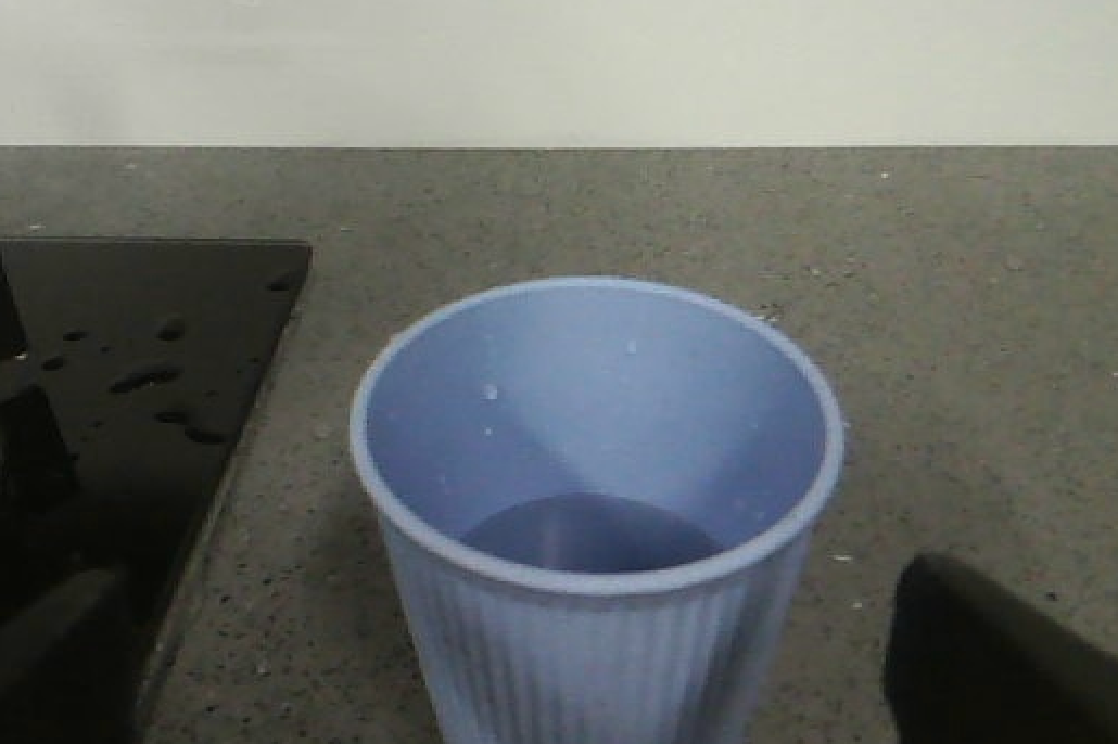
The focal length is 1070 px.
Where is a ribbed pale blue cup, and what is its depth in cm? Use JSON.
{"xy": [598, 460], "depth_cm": 23.7}
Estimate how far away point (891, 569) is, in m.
0.302
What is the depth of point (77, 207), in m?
0.472
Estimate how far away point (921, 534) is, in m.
0.313
